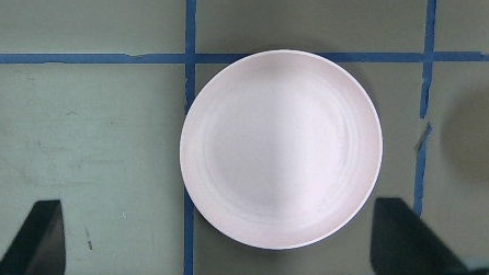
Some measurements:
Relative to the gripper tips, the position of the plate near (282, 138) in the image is higher.
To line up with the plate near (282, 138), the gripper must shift right.
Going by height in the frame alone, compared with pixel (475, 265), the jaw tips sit higher.
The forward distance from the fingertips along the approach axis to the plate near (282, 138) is 35.2 cm.
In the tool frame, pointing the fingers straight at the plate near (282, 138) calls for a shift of 8.4 cm to the right and 8.6 cm down.
